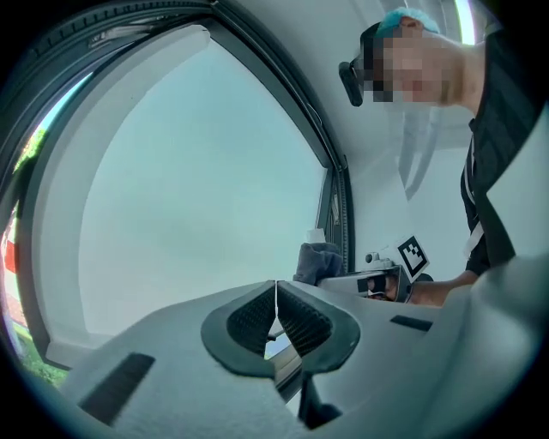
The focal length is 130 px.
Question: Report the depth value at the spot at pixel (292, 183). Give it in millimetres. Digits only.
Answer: 439

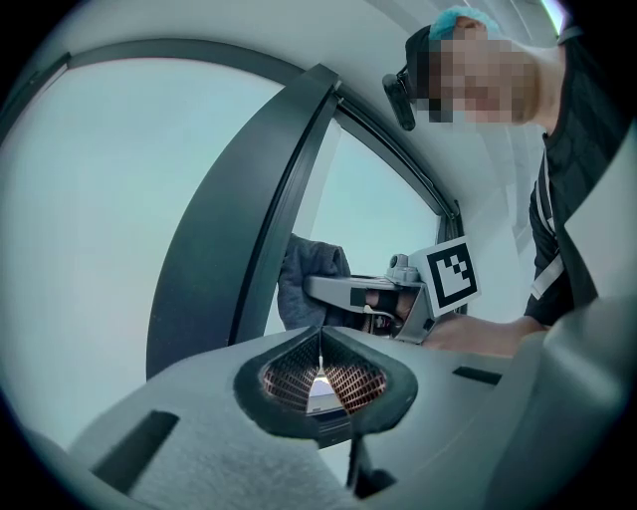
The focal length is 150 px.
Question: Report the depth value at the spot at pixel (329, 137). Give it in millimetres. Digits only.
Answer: 407

